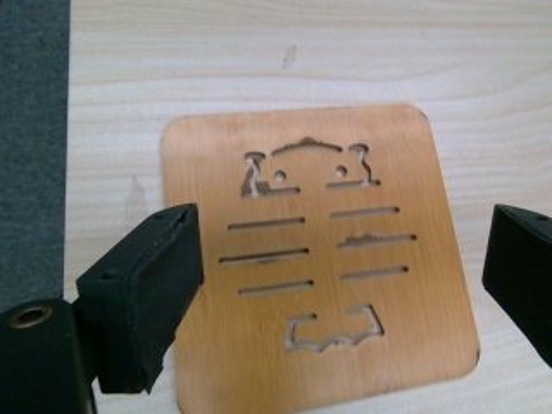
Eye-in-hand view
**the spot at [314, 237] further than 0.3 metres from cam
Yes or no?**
No.

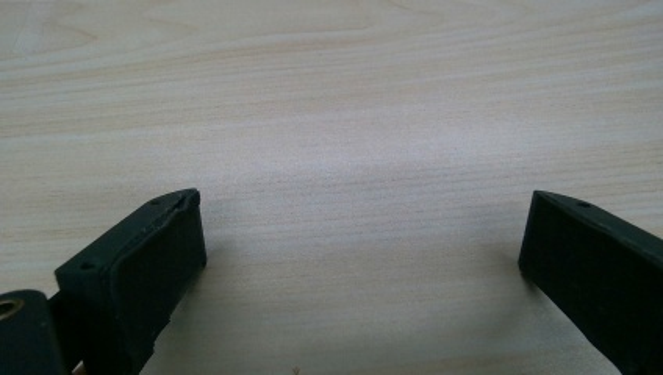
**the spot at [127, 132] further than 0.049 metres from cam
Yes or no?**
Yes.

